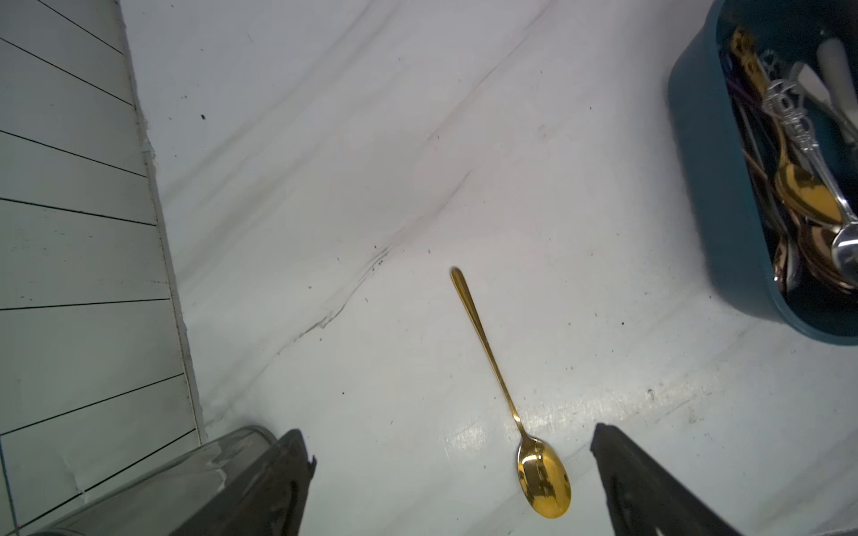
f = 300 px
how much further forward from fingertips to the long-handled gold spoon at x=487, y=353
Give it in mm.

around 146 millimetres

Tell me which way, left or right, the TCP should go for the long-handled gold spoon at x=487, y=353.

right

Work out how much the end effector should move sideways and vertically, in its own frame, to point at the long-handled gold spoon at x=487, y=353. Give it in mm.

right by 41 millimetres / down by 98 millimetres

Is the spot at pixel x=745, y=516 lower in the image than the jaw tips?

yes

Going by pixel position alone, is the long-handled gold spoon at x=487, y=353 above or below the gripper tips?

above

